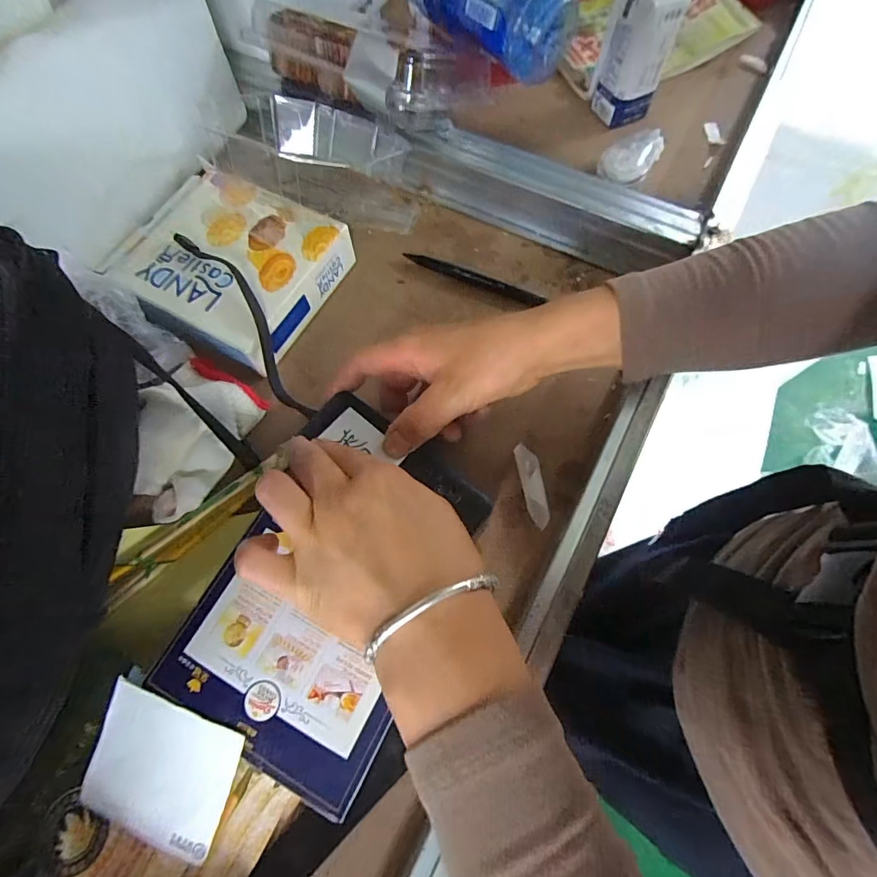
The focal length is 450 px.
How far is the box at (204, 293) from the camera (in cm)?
37.7
